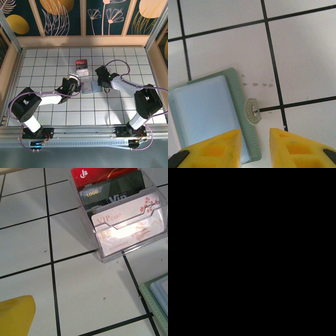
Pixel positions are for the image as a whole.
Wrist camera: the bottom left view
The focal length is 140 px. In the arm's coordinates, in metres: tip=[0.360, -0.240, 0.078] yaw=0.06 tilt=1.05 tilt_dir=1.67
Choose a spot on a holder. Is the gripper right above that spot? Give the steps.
Holder: at (148, 294)
Spot straight below the gripper: (107, 318)
Error right in the picture ≈ 0.045 m
Error up in the picture ≈ 0.022 m
Picture right, in the arm's axes = (cos(yaw), sin(yaw)) = (cos(0.06), sin(0.06)) = (0.998, 0.060)
Picture up, in the arm's axes = (-sin(yaw), cos(yaw)) = (-0.060, 0.998)
Move = error right · picture right + error up · picture up = 0.045 · (0.998, 0.060) + 0.022 · (-0.060, 0.998) = (0.044, 0.025) m
Goal = tip + move = (0.360, -0.240) + (0.044, 0.025) = (0.404, -0.215) m
Length of the move = √(0.044² + 0.025²) = 0.051 m
Lined up (within 0.02 m)? 0.051 ≥ 0.02, so no
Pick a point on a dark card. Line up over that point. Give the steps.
Dark card: at (112, 191)
Spot straight below the gripper: (107, 318)
Error right in the picture ≈ 0.013 m
Error up in the picture ≈ 0.146 m
Picture right, in the arm's axes = (cos(yaw), sin(yaw)) = (cos(0.06), sin(0.06)) = (0.998, 0.060)
Picture up, in the arm's axes = (-sin(yaw), cos(yaw)) = (-0.060, 0.998)
Move = error right · picture right + error up · picture up = 0.013 · (0.998, 0.060) + 0.146 · (-0.060, 0.998) = (0.004, 0.146) m
Goal = tip + move = (0.360, -0.240) + (0.004, 0.146) = (0.364, -0.094) m
Length of the move = √(0.004² + 0.146²) = 0.146 m
Lined up before the move (within 0.02 m)? 0.146 ≥ 0.02, so no
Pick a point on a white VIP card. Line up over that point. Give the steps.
White VIP card: at (130, 226)
Spot straight below the gripper: (107, 318)
Error right in the picture ≈ 0.033 m
Error up in the picture ≈ 0.102 m
Picture right, in the arm's axes = (cos(yaw), sin(yaw)) = (cos(0.06), sin(0.06)) = (0.998, 0.060)
Picture up, in the arm's axes = (-sin(yaw), cos(yaw)) = (-0.060, 0.998)
Move = error right · picture right + error up · picture up = 0.033 · (0.998, 0.060) + 0.102 · (-0.060, 0.998) = (0.027, 0.104) m
Goal = tip + move = (0.360, -0.240) + (0.027, 0.104) = (0.387, -0.136) m
Length of the move = √(0.027² + 0.104²) = 0.107 m
Lined up before the move (within 0.02 m)? 0.107 ≥ 0.02, so no
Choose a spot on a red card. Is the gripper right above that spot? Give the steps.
Red card: at (95, 173)
Spot straight below the gripper: (107, 318)
Error right in the picture ≈ -0.010 m
Error up in the picture ≈ 0.169 m
Picture right, in the arm's axes = (cos(yaw), sin(yaw)) = (cos(0.06), sin(0.06)) = (0.998, 0.060)
Picture up, in the arm's axes = (-sin(yaw), cos(yaw)) = (-0.060, 0.998)
Move = error right · picture right + error up · picture up = -0.010 · (0.998, 0.060) + 0.169 · (-0.060, 0.998) = (-0.020, 0.168) m
Goal = tip + move = (0.360, -0.240) + (-0.020, 0.168) = (0.340, -0.072) m
Length of the move = √((-0.020)² + 0.168²) = 0.169 m
Lined up (within 0.02 m)? 0.169 ≥ 0.02, so no
